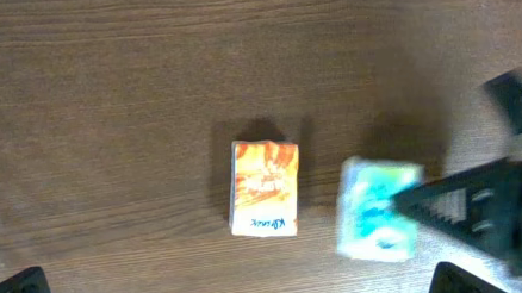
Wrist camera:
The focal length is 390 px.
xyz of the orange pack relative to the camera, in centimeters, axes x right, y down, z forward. (1.6, 0.8, 30.6)
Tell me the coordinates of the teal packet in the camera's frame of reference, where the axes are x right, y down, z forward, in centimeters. (10.6, 6.5, 30.9)
